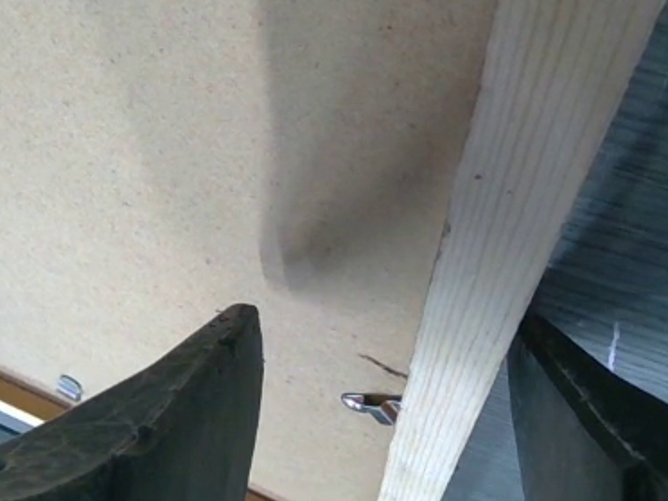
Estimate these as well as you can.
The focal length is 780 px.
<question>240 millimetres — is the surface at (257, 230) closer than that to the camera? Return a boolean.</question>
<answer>true</answer>
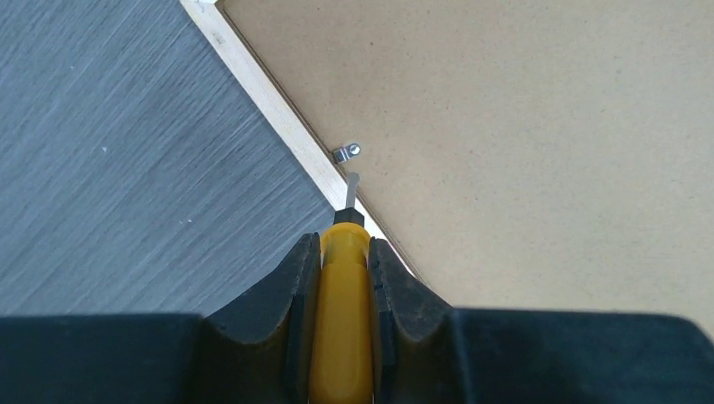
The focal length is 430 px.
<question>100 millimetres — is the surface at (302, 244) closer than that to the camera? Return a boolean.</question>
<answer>false</answer>
